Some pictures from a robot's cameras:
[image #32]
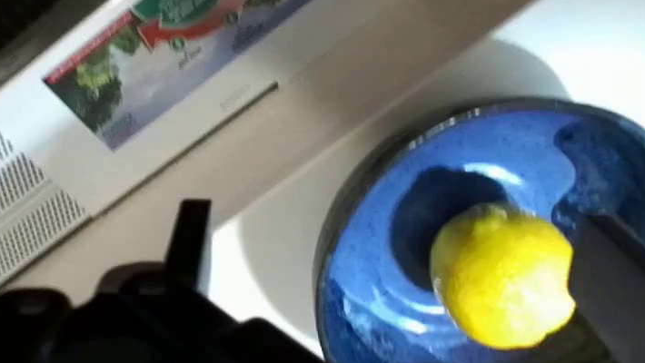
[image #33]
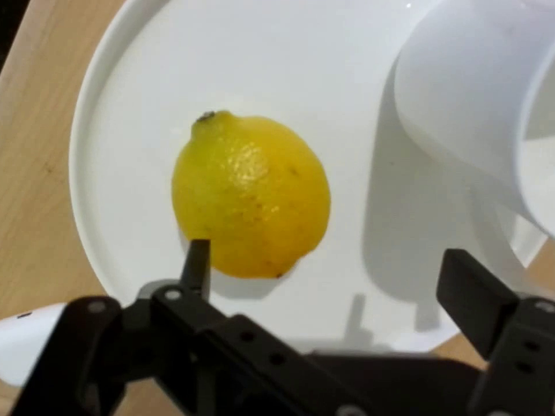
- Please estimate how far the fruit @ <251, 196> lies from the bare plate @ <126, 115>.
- Measured point to point, the fruit @ <251, 196> and the bare plate @ <126, 115> are 0.091 m apart.
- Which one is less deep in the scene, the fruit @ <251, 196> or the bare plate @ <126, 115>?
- Weighing the fruit @ <251, 196> against the bare plate @ <126, 115> for camera distance, the nearer is the fruit.
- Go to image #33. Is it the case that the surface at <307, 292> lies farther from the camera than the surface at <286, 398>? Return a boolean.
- True
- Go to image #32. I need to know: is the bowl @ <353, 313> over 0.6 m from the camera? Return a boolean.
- False
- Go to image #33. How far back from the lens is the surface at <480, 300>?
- The range from the camera to the surface at <480, 300> is 0.137 m.
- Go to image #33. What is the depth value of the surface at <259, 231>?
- From the lens, the surface at <259, 231> is about 0.171 m away.
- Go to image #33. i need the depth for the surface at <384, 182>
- The surface at <384, 182> is at a depth of 0.254 m.
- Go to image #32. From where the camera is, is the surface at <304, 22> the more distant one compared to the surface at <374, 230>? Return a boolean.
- True
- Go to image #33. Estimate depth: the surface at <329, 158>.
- The camera sees the surface at <329, 158> at a depth of 0.243 m.
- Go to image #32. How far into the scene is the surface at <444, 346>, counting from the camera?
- Along the camera's viewing axis, the surface at <444, 346> is 0.387 m out.
